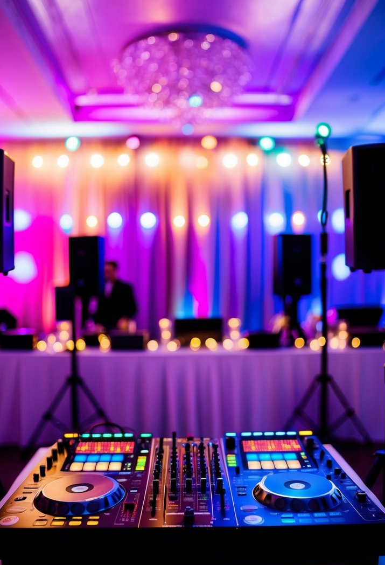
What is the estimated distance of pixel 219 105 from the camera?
14.6 ft

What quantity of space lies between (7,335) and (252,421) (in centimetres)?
215

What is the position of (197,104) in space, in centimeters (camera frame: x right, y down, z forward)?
(4, -158, 439)

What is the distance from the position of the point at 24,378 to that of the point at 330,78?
3609 mm

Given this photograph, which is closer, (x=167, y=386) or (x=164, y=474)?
(x=164, y=474)

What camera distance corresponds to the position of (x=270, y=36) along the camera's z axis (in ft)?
13.6

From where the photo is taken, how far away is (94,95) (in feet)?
17.6

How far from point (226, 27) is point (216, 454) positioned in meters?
3.71

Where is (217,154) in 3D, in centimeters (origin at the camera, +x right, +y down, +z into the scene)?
(32, -165, 640)

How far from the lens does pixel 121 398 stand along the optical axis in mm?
3935

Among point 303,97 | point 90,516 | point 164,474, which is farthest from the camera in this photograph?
point 303,97

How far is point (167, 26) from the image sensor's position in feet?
12.9

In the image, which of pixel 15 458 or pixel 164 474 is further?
pixel 15 458

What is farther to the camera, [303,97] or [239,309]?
[239,309]

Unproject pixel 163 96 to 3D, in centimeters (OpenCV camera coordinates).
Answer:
(-25, -162, 431)

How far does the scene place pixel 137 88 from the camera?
431 cm

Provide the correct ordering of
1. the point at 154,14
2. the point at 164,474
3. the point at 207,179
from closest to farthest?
1. the point at 164,474
2. the point at 154,14
3. the point at 207,179

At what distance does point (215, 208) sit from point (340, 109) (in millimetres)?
1978

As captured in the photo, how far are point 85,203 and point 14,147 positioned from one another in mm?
1149

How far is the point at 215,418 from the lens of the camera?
12.6 feet

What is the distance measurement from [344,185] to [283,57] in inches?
125

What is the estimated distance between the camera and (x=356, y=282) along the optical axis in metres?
6.59

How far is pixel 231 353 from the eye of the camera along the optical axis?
3.90 meters
